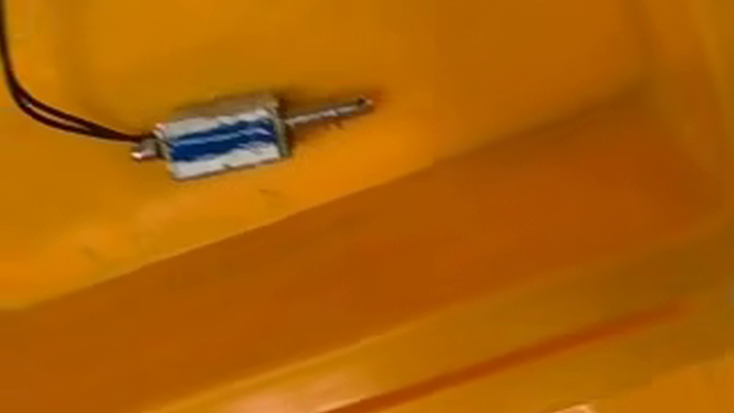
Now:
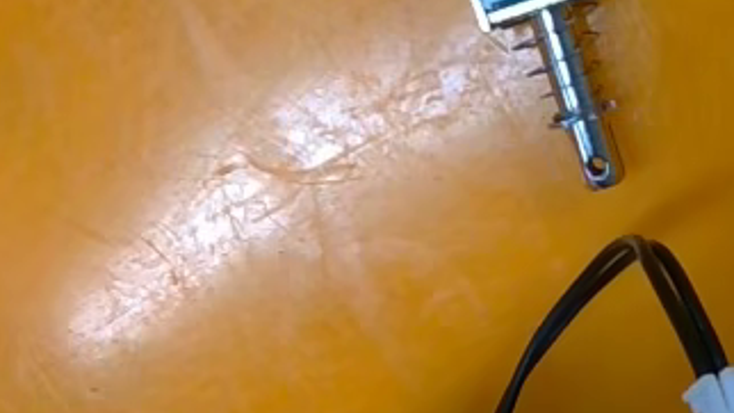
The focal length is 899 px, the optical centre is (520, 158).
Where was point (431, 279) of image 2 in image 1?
out of view
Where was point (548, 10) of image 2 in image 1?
out of view
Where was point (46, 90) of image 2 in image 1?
out of view
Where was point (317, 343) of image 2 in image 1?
out of view
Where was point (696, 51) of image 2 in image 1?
out of view
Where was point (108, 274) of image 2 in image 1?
out of view
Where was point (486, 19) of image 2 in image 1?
out of view
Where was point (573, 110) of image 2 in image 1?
out of view
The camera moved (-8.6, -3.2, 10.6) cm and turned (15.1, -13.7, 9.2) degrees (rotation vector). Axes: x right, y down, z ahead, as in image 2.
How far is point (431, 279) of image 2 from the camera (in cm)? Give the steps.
Same point in image 1: out of view, so can't triangulate
Depth ~ 12.8 cm
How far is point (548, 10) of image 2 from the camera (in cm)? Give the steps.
Same point in image 1: out of view, so can't triangulate
Depth ~ 11.0 cm
